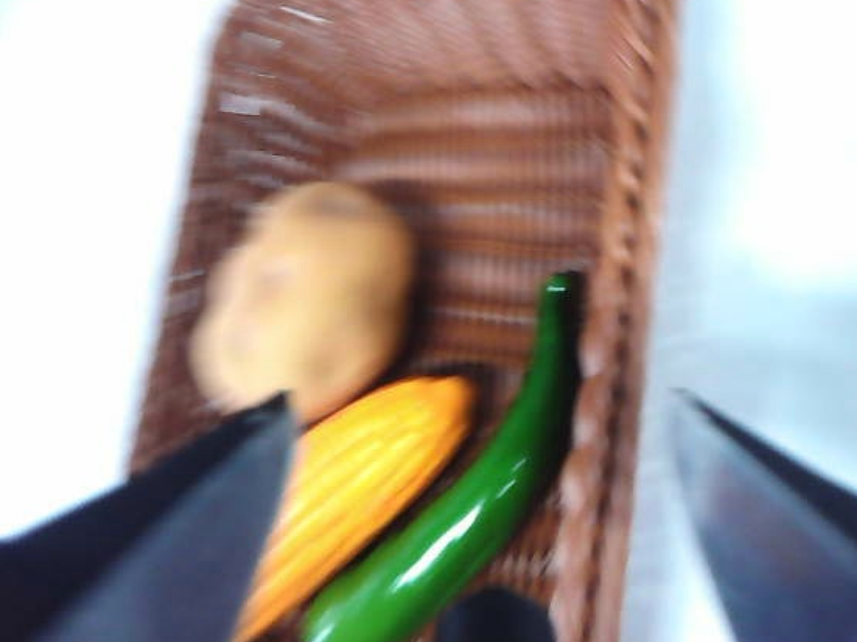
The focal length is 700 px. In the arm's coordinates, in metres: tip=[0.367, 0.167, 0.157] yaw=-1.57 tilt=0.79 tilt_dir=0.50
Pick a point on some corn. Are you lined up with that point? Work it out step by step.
Corn: pixel (375, 453)
Going straight down, the gripper lands at: (593, 436)
Error right in the picture ≈ -0.074 m
Error up in the picture ≈ -0.004 m
Picture right, in the arm's axes = (cos(yaw), sin(yaw)) = (cos(-1.57), sin(-1.57)) = (0.001, -1.000)
Picture up, in the arm's axes = (-sin(yaw), cos(yaw)) = (1.000, 0.001)
Move = error right · picture right + error up · picture up = -0.074 · (0.001, -1.000) + (-0.004) · (1.000, 0.001) = (-0.004, 0.074) m
Target = tip + move = (0.367, 0.167) + (-0.004, 0.074) = (0.363, 0.241) m
Distance to move = √((-0.004)² + 0.074²) = 0.074 m
Lined up (within 0.02 m)? 0.074 ≥ 0.02, so no
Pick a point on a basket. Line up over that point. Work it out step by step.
Basket: pixel (479, 76)
Going straight down, the gripper lands at: (593, 436)
Error right in the picture ≈ -0.047 m
Error up in the picture ≈ 0.140 m
Picture right, in the arm's axes = (cos(yaw), sin(yaw)) = (cos(-1.57), sin(-1.57)) = (0.001, -1.000)
Picture up, in the arm's axes = (-sin(yaw), cos(yaw)) = (1.000, 0.001)
Move = error right · picture right + error up · picture up = -0.047 · (0.001, -1.000) + 0.140 · (1.000, 0.001) = (0.140, 0.047) m
Target = tip + move = (0.367, 0.167) + (0.140, 0.047) = (0.507, 0.214) m
Distance to move = √(0.140² + 0.047²) = 0.148 m
Lined up before the move (within 0.02 m)? 0.148 ≥ 0.02, so no
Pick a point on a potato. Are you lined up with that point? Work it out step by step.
Potato: pixel (307, 310)
Going straight down, the gripper lands at: (593, 436)
Error right in the picture ≈ -0.087 m
Error up in the picture ≈ 0.040 m
Picture right, in the arm's axes = (cos(yaw), sin(yaw)) = (cos(-1.57), sin(-1.57)) = (0.001, -1.000)
Picture up, in the arm's axes = (-sin(yaw), cos(yaw)) = (1.000, 0.001)
Move = error right · picture right + error up · picture up = -0.087 · (0.001, -1.000) + 0.040 · (1.000, 0.001) = (0.040, 0.087) m
Target = tip + move = (0.367, 0.167) + (0.040, 0.087) = (0.407, 0.254) m
Distance to move = √(0.040² + 0.087²) = 0.096 m
Lined up (within 0.02 m)? 0.096 ≥ 0.02, so no
